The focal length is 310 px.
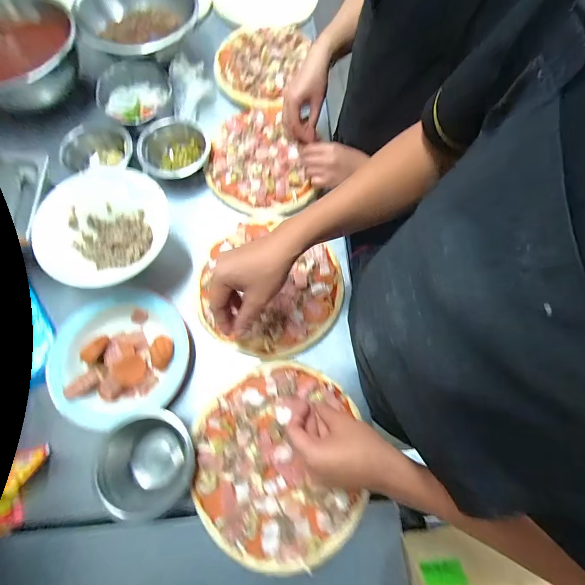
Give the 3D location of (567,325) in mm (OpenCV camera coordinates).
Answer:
(136, 16, 152)

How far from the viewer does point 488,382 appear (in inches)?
7.33

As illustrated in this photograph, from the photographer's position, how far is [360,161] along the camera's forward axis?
0.524 metres

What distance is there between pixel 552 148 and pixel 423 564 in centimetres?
46.9

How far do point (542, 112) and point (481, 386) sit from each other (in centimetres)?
15.8

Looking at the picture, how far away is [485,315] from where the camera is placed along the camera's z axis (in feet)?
0.604

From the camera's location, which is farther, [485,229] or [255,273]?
[255,273]

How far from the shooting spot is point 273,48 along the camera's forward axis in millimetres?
685

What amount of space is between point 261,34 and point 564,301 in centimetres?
81.4

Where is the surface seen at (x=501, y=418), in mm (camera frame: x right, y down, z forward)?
(125, 75, 183)

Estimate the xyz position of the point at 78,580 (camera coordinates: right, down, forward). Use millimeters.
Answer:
(-296, 399, 425)

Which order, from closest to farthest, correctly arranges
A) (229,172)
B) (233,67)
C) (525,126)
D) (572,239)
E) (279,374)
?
(572,239), (525,126), (279,374), (229,172), (233,67)

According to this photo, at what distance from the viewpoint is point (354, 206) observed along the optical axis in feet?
1.178

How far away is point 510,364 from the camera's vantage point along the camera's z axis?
17.2cm

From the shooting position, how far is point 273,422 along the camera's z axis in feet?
1.468

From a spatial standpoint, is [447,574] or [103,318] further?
[103,318]

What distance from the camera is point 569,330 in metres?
0.151

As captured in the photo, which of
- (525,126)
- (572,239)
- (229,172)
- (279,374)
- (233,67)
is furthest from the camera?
(233,67)

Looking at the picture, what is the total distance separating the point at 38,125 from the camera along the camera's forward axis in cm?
62.6

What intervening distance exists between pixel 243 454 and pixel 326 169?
472 mm

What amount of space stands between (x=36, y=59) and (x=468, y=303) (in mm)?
949

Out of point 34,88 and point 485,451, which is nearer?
point 485,451

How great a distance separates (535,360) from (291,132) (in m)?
0.542
